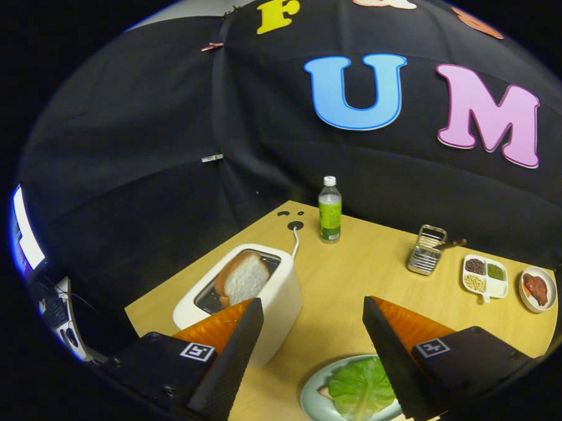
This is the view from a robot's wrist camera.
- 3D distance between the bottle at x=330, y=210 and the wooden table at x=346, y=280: 8.5in
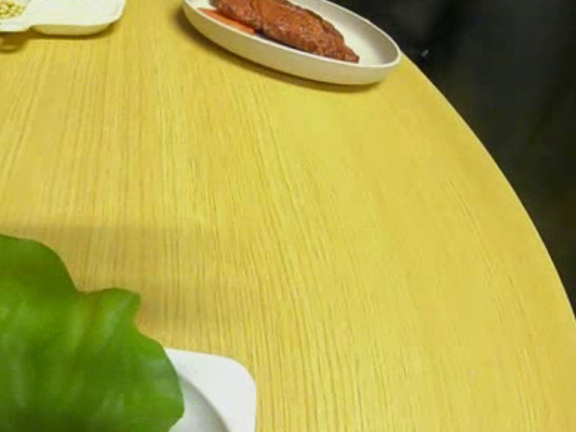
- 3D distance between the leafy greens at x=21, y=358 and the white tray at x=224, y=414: 2.9in
